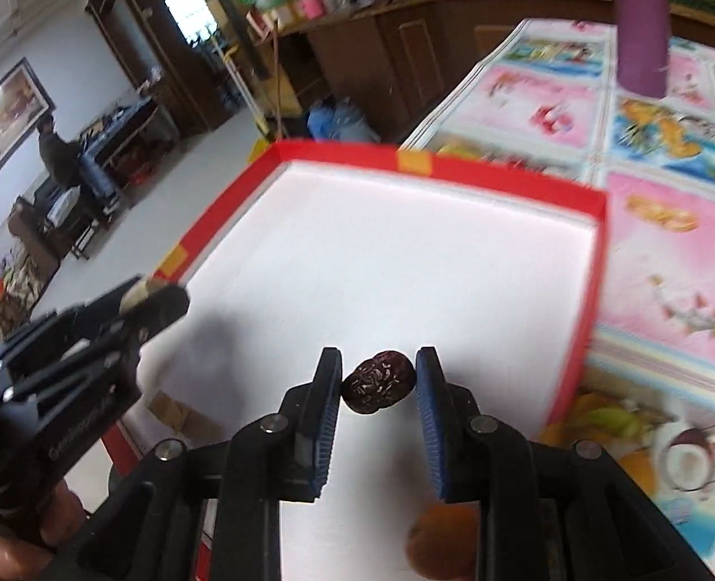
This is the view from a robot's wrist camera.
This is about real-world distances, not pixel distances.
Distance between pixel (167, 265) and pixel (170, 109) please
Best guess: 3926 millimetres.

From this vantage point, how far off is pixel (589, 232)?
Close to 166 millimetres.

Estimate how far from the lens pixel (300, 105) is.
Close to 1823 millimetres.

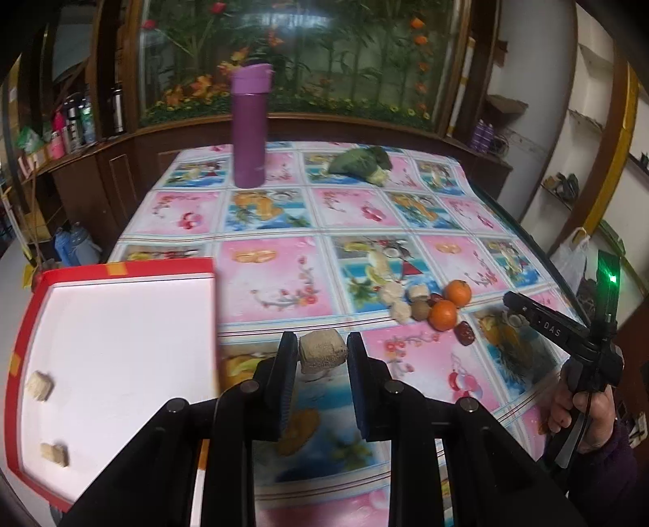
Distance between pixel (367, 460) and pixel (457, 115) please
Best guess: 1869 millimetres.

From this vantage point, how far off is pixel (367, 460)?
Close to 153 millimetres.

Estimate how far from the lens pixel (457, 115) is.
Close to 1259 millimetres.

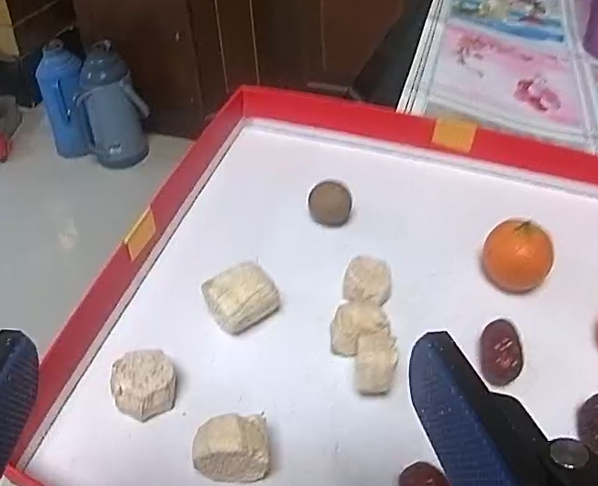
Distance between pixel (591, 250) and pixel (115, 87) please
Best guess: 1444 millimetres.

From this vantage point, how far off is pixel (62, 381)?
Close to 213 millimetres.

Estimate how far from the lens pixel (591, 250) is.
Close to 288 millimetres.

